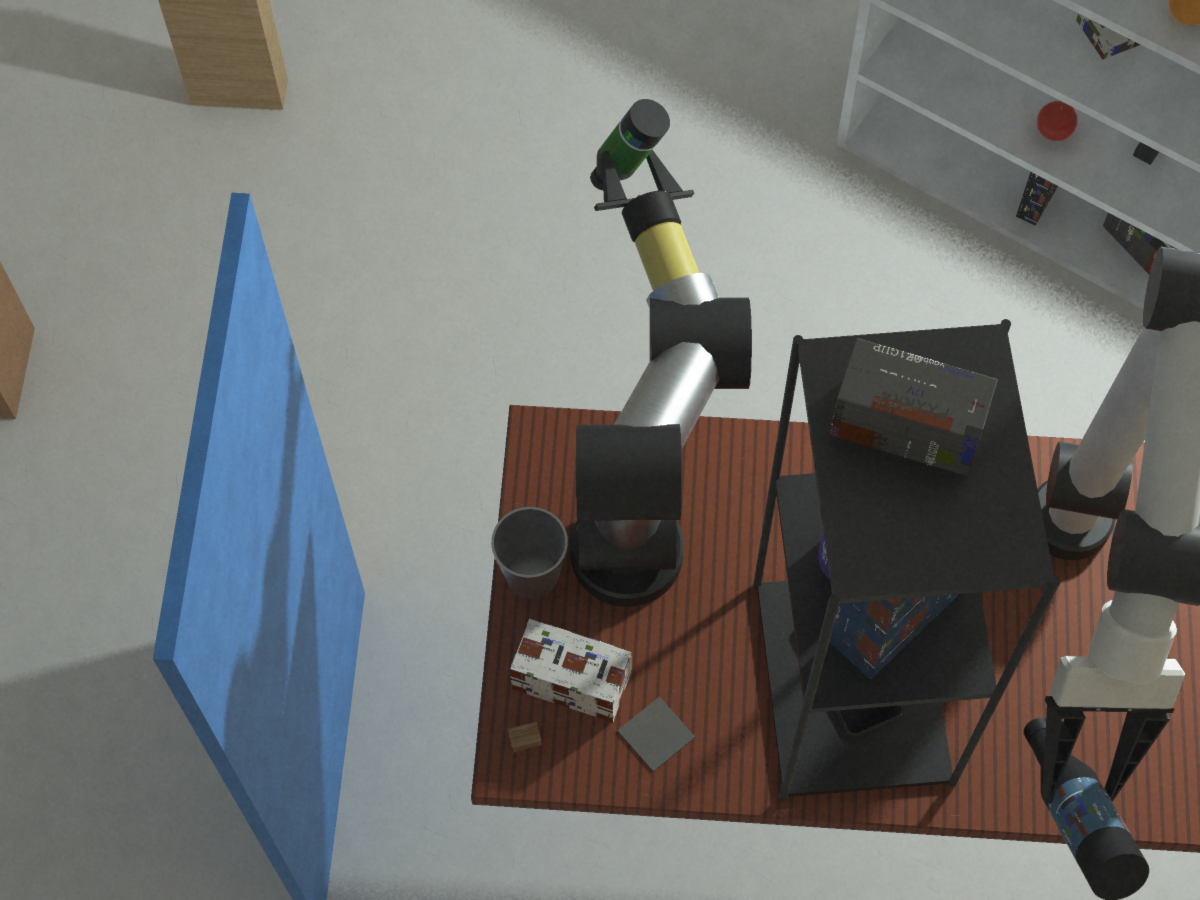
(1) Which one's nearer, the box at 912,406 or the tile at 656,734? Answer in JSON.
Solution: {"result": "box"}
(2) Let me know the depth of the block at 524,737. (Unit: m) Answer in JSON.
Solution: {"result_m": 2.46}
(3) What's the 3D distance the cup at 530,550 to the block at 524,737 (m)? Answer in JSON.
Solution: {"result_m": 0.24}
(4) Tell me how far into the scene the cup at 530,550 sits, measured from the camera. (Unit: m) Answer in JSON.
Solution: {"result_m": 2.58}
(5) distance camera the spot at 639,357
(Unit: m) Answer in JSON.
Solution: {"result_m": 3.51}
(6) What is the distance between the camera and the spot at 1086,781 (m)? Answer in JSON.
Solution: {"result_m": 2.13}
